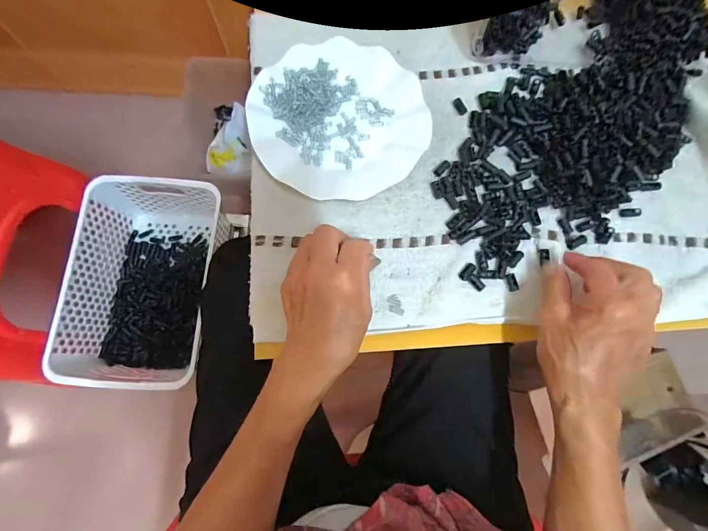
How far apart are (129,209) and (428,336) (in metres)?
0.573

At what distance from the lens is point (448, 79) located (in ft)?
1.348

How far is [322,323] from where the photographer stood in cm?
28.0

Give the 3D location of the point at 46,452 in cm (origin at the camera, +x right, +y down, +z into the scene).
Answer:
(-103.9, 63.1, 120.9)

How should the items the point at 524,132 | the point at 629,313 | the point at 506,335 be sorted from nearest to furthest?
the point at 629,313 < the point at 506,335 < the point at 524,132

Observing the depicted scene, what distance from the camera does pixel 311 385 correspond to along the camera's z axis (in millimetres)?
277

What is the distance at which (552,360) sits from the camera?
29.1cm

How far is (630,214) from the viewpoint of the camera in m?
0.379

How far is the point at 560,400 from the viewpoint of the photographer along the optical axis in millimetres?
285

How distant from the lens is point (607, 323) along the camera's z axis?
272 mm

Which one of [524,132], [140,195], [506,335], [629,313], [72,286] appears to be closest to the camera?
[629,313]

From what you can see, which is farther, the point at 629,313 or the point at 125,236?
the point at 125,236

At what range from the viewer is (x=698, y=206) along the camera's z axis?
39.1 centimetres

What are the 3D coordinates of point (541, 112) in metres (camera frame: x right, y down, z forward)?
(0.206, -0.168, 0.393)

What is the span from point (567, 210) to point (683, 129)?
0.589 ft

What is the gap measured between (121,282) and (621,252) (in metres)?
0.719

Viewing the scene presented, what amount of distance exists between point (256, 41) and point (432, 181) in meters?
0.267

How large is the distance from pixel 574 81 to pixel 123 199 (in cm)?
69.1

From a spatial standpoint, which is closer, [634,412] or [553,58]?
[553,58]

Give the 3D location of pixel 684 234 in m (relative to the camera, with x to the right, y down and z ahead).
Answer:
(0.350, -0.033, 0.379)

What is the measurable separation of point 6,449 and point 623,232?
170.1cm

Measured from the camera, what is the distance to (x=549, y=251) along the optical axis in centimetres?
37.1

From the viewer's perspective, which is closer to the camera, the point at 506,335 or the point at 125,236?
the point at 506,335
